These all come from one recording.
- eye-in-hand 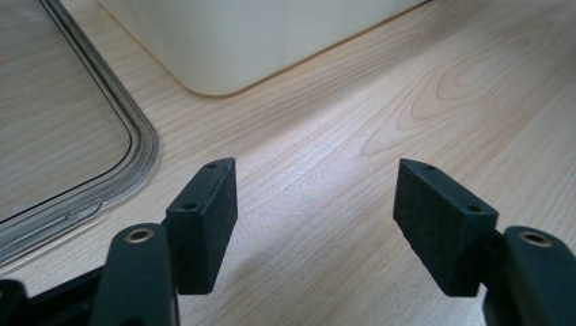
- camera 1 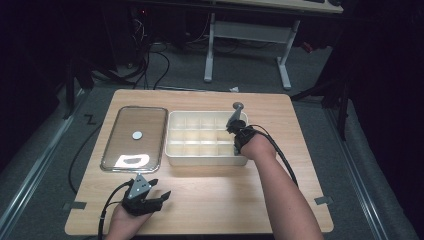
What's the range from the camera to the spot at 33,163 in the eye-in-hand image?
Around 14.0 cm.

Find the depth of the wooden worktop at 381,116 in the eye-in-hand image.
Roughly 17.4 cm.

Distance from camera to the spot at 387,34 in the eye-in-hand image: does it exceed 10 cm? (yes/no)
yes

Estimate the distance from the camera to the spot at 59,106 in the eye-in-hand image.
16.4 cm, roughly.

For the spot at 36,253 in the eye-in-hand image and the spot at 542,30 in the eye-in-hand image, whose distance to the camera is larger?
Probably the spot at 542,30 in the eye-in-hand image.

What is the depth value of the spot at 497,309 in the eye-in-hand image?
About 6.3 cm from the camera.

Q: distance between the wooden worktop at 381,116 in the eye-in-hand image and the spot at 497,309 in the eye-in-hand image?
I'd say 12.6 cm.

